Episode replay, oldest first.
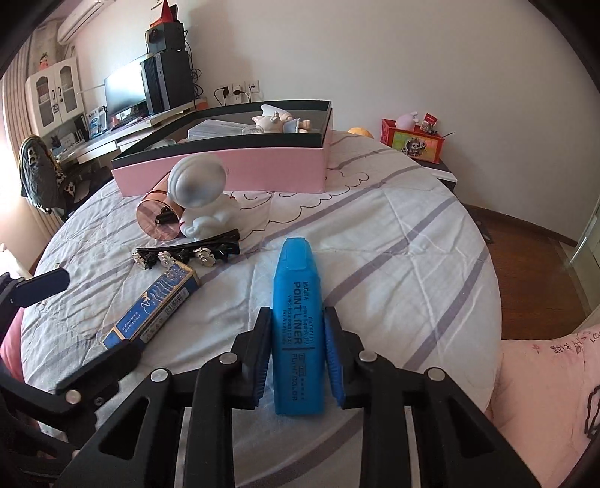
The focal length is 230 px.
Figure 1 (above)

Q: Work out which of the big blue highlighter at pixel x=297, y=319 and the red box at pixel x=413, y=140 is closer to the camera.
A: big blue highlighter
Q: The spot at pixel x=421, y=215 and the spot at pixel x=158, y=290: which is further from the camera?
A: spot at pixel x=421, y=215
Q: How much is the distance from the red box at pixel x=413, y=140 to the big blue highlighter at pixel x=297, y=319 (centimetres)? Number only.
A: 125.4
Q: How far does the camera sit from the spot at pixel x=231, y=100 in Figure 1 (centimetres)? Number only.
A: 115.7
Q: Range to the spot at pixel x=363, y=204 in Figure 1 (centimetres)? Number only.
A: 19.7
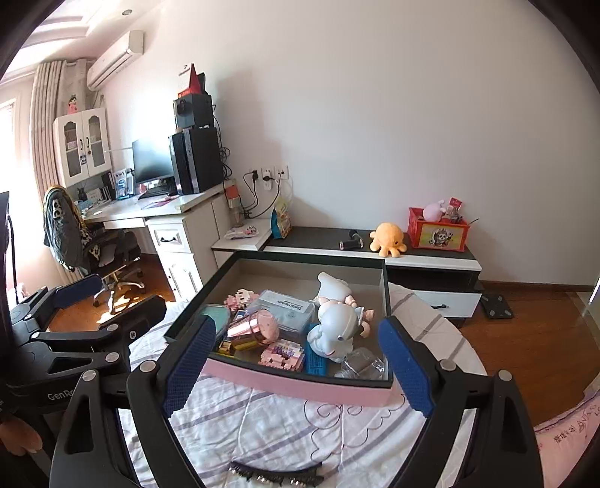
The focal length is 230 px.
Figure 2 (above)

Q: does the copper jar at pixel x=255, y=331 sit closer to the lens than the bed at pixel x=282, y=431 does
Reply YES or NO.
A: NO
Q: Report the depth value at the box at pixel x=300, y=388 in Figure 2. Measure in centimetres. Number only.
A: 22.0
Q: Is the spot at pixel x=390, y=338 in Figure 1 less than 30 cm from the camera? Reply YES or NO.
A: YES
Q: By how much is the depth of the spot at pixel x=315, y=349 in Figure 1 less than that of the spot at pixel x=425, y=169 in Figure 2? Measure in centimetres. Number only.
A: 101.5
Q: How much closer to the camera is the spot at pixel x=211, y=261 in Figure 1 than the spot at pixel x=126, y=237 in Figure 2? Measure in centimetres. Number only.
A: 134.7
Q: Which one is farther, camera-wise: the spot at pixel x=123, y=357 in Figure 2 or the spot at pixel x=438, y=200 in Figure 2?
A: spot at pixel x=438, y=200 in Figure 2
